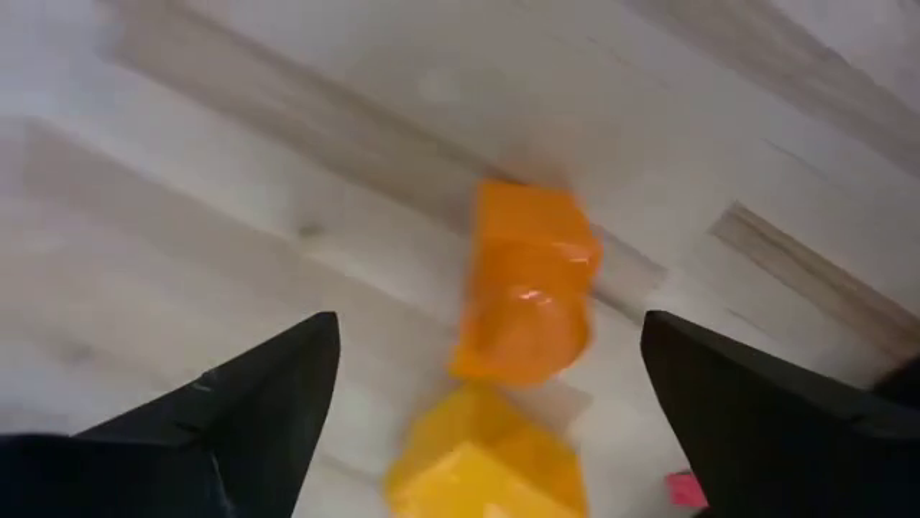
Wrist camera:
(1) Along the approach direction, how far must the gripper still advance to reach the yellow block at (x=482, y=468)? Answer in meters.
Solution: Roughly 0.029 m
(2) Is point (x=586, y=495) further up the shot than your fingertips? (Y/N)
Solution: N
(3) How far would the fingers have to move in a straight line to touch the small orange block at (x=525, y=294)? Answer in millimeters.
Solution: Roughly 11 mm
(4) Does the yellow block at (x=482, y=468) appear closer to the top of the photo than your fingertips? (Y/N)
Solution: N
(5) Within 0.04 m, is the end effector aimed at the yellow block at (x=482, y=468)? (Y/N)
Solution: N
